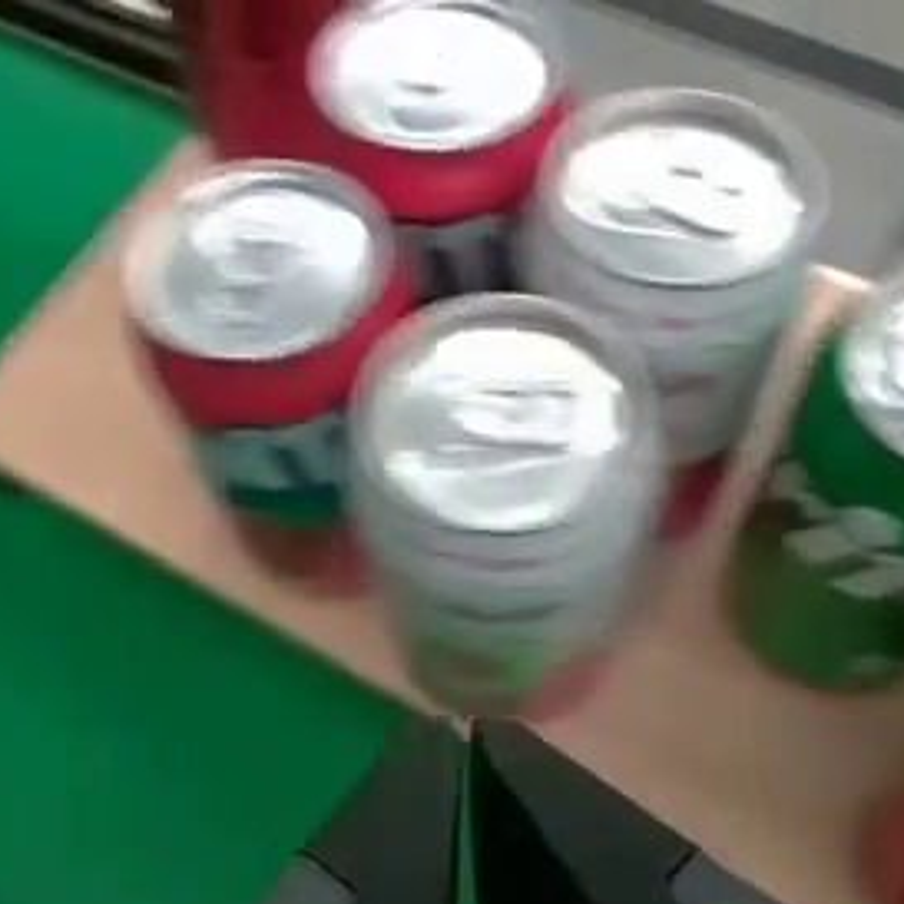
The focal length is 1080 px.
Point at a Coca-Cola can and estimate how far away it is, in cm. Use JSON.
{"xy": [438, 94], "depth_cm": 24.4}
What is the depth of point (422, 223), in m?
0.250
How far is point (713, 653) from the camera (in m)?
0.311
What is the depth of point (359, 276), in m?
0.225
